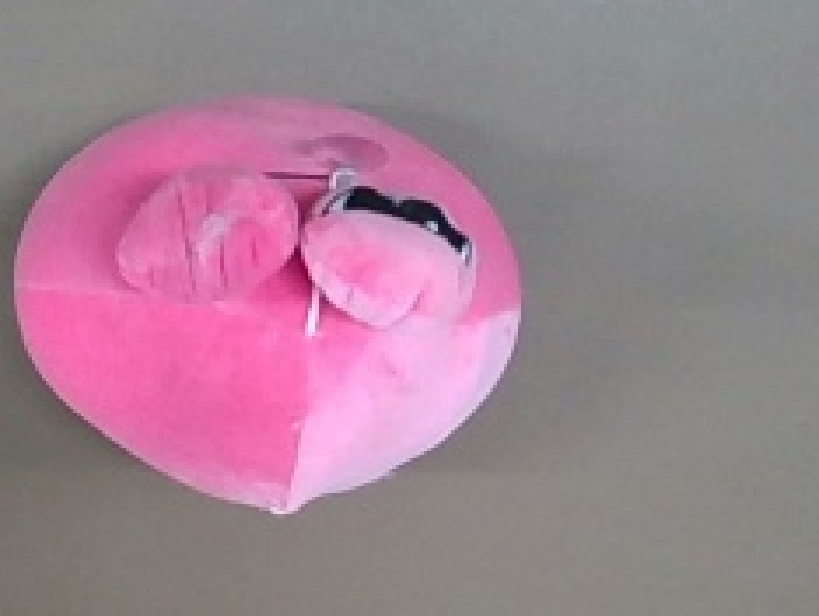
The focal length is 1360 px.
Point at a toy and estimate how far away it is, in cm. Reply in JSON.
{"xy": [271, 292], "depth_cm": 42.3}
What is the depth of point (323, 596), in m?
0.609
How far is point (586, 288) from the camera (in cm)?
58.5
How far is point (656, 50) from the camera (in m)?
0.567
